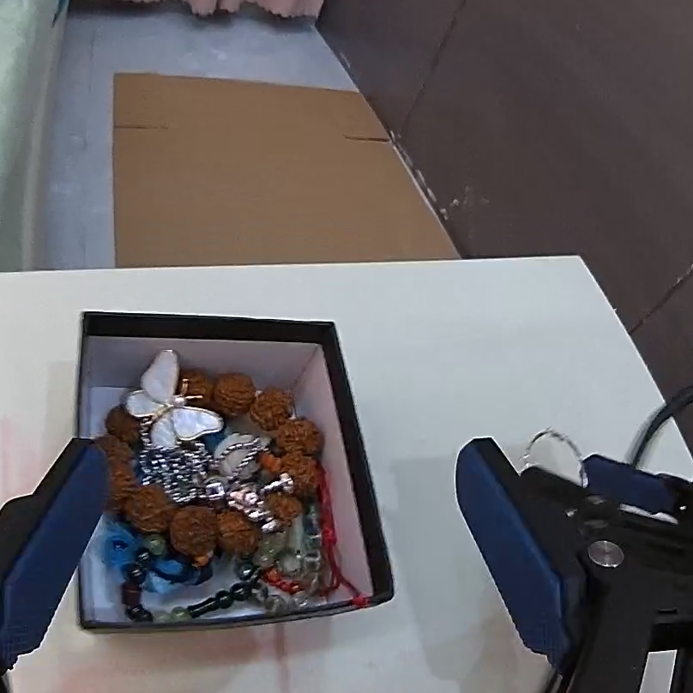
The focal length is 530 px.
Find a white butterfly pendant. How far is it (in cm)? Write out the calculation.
Pixel: (177, 423)
Endpoints: (144, 373), (193, 440)
Size in the image = √((193 - 144)² + (440 - 373)²) = 83 px
Real size ≈ 3.5 cm
Depth = focal length · real size / size in the image = 530 · 3.5 / 83 = 22.3 cm
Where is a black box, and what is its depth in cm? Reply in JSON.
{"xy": [296, 357], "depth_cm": 23.0}
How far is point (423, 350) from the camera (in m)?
0.31
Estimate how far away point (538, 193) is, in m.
0.86
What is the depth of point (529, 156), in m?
0.87
